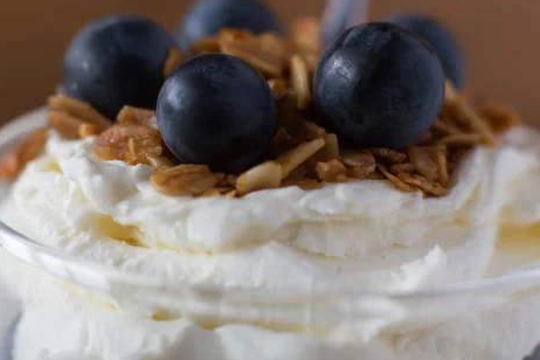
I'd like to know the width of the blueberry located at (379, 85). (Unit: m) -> Approximately 0.016 m.
